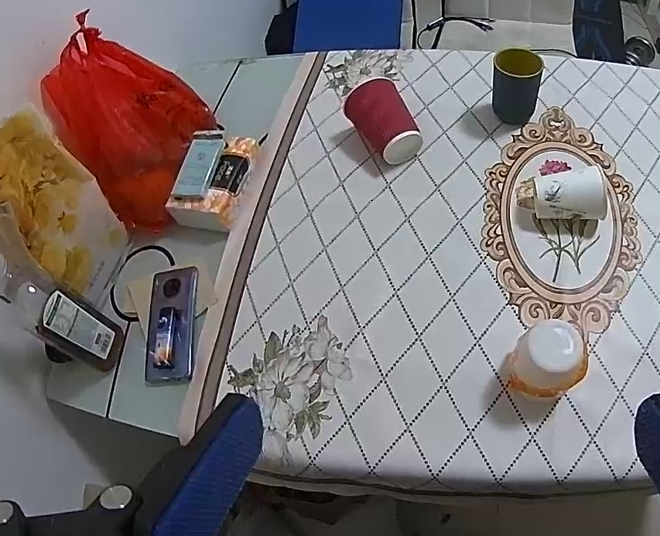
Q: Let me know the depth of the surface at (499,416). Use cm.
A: 49.1 cm.
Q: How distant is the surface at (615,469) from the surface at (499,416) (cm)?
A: 15.1 cm.
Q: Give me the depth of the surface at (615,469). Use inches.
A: 16.7 in.
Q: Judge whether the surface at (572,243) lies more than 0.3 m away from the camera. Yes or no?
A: Yes.
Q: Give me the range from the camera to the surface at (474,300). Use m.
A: 0.564 m.
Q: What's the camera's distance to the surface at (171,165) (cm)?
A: 70.4 cm.
